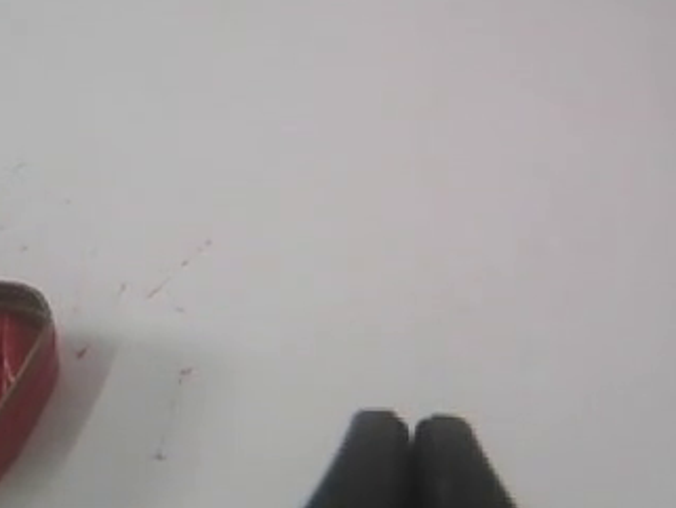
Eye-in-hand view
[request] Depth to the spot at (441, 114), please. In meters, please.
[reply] Depth: 0.482 m.
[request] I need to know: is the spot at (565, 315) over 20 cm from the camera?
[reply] Yes
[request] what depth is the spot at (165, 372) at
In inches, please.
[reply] It's 14.6 in away.
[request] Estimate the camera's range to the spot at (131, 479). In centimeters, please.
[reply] About 33.7 cm from the camera.
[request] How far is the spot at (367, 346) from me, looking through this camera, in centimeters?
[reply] The depth is 37.0 cm.
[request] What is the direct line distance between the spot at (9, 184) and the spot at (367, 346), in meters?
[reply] The distance is about 0.188 m.
